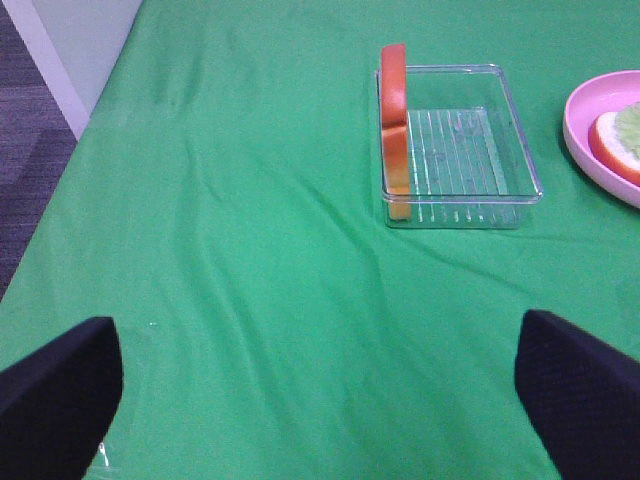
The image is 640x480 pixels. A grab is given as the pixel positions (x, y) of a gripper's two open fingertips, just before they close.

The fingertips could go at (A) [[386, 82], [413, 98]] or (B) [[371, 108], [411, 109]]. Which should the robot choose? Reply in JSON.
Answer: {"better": "B", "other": "slips"}

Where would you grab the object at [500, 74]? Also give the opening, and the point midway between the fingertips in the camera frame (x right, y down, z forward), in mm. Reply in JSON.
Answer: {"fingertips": [[483, 151], [540, 153]], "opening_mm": 53, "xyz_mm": [189, -64, 485]}

